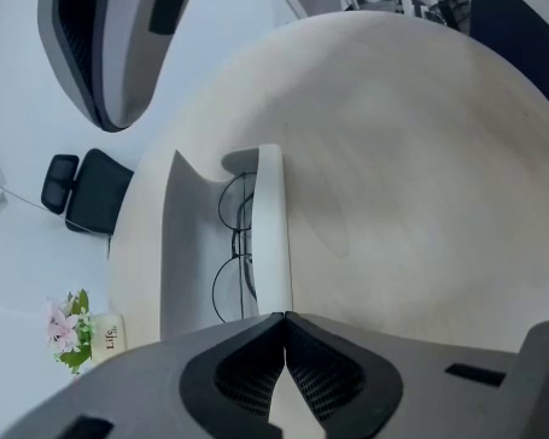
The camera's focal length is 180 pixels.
[INFO] more distant: pixel (132, 298) or pixel (354, 138): pixel (132, 298)
[INFO] measured depth of pixel (296, 89): 0.18 metres
[INFO] camera range to pixel (374, 263): 0.09 metres
[INFO] pixel (371, 220) observed depth: 0.10 metres
[INFO] pixel (234, 180) depth: 0.18 metres
